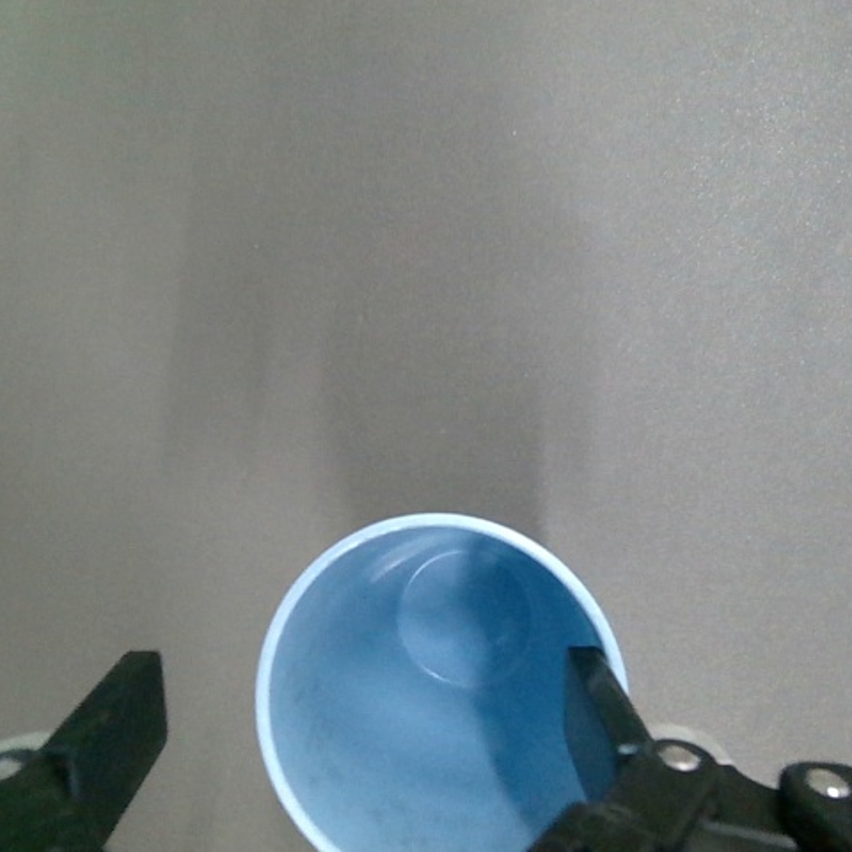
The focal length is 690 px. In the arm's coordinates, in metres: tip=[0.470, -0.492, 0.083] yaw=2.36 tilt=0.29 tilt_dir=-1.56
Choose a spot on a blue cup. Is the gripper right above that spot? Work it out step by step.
Blue cup: at (410, 684)
Going straight down, the gripper lands at: (429, 634)
Gap right in the picture ≈ -0.005 m
Gap up in the picture ≈ -0.015 m
Picture right, in the arm's axes = (cos(yaw), sin(yaw)) = (cos(2.36), sin(2.36)) = (-0.710, 0.704)
Picture up, in the arm's axes = (-sin(yaw), cos(yaw)) = (-0.704, -0.710)
Move = gap right × picture right + gap up × picture up = -0.005 × (-0.710, 0.704) + (-0.015) × (-0.704, -0.710) = (0.014, 0.007) m
Target = tip + move = (0.470, -0.492) + (0.014, 0.007) = (0.484, -0.485) m
Distance to move = √(0.014² + 0.007²) = 0.016 m
Lined up (within 0.02 m)? 0.016 < 0.02, so yes
